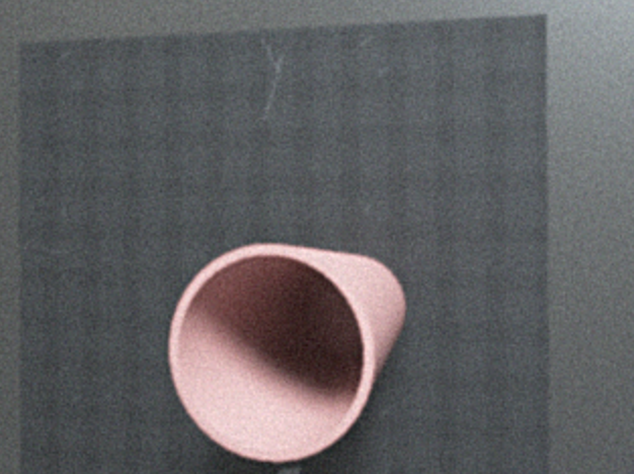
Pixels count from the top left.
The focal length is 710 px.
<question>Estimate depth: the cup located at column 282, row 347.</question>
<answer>31.2cm</answer>
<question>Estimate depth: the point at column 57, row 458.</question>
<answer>39.1cm</answer>
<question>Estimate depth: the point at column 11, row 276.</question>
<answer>39.6cm</answer>
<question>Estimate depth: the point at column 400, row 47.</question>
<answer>32.6cm</answer>
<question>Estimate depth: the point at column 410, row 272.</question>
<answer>32.8cm</answer>
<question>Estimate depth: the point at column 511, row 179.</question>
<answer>31.2cm</answer>
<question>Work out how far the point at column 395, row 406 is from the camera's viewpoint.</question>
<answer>33.3cm</answer>
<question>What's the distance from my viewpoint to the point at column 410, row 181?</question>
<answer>32.7cm</answer>
